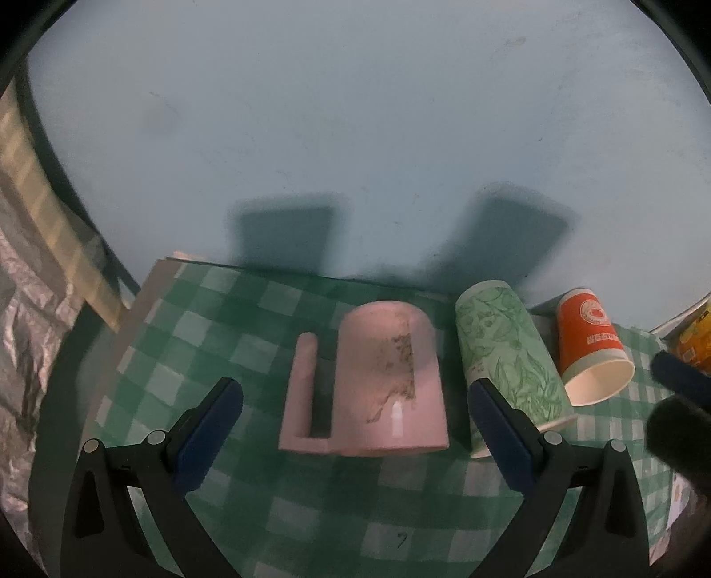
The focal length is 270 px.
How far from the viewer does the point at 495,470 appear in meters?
0.170

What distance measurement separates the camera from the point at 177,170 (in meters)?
0.182

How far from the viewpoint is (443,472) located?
0.170 meters

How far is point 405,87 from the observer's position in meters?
0.123

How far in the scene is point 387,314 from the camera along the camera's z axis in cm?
17.1

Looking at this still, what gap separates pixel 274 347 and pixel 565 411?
8.77 inches

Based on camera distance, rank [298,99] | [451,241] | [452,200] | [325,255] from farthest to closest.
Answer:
[325,255]
[451,241]
[452,200]
[298,99]

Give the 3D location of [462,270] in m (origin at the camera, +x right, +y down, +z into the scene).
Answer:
(0.102, -0.027, 0.242)

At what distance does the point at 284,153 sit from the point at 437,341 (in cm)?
20.2

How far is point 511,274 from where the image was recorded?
23.5 centimetres

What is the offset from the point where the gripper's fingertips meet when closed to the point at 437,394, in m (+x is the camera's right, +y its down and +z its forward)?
(0.049, 0.021, 0.018)

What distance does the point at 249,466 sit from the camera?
0.161 metres

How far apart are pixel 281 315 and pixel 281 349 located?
0.033 m

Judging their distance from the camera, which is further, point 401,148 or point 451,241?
point 451,241

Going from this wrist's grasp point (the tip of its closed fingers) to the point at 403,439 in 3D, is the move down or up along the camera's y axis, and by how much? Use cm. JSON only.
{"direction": "down", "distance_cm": 3.5}

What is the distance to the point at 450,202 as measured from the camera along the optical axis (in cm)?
18.6

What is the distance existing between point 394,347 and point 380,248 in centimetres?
10.7

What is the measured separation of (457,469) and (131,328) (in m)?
0.325

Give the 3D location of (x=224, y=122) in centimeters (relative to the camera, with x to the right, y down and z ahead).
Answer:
(-9.2, -12.7, 14.9)

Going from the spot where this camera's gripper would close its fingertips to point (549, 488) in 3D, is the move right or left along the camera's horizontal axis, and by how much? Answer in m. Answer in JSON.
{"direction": "right", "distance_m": 0.049}

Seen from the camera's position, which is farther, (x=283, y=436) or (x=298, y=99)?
(x=283, y=436)

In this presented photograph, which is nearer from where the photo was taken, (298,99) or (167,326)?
(298,99)

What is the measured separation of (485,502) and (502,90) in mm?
291

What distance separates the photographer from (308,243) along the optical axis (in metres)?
0.240

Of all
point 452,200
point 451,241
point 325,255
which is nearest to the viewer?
point 452,200

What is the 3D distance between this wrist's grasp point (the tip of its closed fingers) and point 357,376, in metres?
0.024

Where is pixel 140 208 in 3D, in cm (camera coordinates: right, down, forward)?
(-23.3, -9.9, 21.8)
